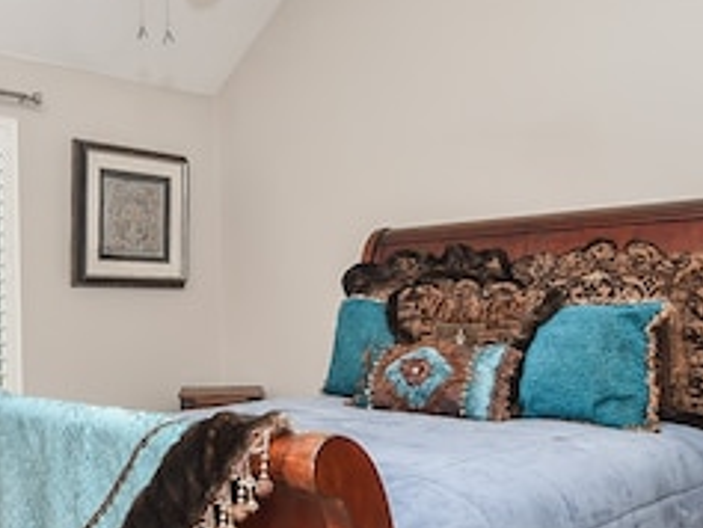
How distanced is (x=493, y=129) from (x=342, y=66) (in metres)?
0.99

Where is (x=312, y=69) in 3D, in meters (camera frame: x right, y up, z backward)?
(-0.24, 1.07, -4.74)

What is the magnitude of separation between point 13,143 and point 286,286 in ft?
5.50

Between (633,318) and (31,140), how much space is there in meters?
2.95

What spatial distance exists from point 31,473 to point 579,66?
9.48 ft

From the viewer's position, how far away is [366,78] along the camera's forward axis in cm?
452

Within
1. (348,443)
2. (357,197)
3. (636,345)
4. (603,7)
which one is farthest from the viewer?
(357,197)

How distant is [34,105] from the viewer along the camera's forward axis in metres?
4.20

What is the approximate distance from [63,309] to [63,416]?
274cm

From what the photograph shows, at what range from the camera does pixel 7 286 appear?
4059mm

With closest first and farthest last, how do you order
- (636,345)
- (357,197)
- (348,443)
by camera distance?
1. (348,443)
2. (636,345)
3. (357,197)

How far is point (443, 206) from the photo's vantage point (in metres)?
4.20

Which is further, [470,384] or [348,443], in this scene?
[470,384]

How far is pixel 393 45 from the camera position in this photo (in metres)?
4.40

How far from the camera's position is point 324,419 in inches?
114

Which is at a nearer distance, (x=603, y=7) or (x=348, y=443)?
(x=348, y=443)

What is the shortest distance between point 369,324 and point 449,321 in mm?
338

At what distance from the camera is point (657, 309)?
116 inches

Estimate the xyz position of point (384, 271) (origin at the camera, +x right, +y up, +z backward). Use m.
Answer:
(0.12, -0.03, -3.80)

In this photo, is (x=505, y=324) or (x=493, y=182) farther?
(x=493, y=182)

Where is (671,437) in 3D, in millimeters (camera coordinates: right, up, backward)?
(930, -518, -2702)

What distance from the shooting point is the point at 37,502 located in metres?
1.79

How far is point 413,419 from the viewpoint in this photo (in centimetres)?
288
